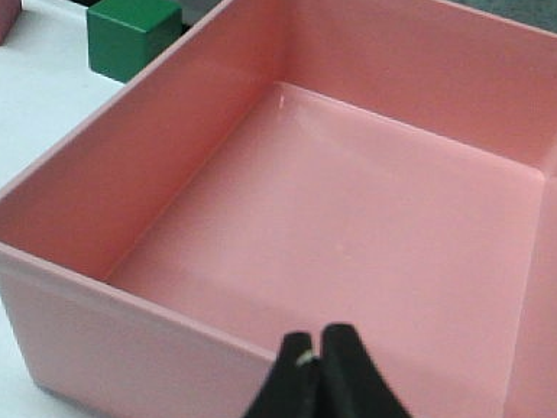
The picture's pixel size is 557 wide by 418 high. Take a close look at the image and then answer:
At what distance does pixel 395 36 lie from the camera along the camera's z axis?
0.49 m

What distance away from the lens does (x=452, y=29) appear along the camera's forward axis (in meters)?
0.47

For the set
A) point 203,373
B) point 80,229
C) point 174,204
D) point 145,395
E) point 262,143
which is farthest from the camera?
point 262,143

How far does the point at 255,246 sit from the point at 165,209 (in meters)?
0.06

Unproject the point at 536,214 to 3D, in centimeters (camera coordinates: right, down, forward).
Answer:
(17.3, 0.4, 47.1)

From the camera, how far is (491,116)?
1.628 feet

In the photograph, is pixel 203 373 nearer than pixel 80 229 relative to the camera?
Yes

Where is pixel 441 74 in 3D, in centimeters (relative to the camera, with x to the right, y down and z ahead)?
(11.4, -9.4, 49.0)

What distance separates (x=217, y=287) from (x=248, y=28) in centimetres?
17.3

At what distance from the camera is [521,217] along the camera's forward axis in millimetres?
467

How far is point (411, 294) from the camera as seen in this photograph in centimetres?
40.5

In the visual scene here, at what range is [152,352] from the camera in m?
0.27

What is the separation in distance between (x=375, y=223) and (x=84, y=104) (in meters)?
0.22

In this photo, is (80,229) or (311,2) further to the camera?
(311,2)

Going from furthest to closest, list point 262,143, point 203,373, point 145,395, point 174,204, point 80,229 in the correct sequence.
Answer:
point 262,143 → point 174,204 → point 80,229 → point 145,395 → point 203,373

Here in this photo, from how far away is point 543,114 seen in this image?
1.578 ft

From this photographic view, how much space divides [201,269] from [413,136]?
205mm

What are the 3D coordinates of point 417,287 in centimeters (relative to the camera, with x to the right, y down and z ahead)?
(8.0, 4.5, 40.9)

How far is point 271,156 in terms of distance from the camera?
0.48m

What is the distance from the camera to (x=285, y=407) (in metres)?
0.09

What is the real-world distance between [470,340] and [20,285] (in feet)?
0.76

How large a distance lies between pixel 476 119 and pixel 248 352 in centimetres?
31.9

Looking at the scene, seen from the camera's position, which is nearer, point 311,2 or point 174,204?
point 174,204
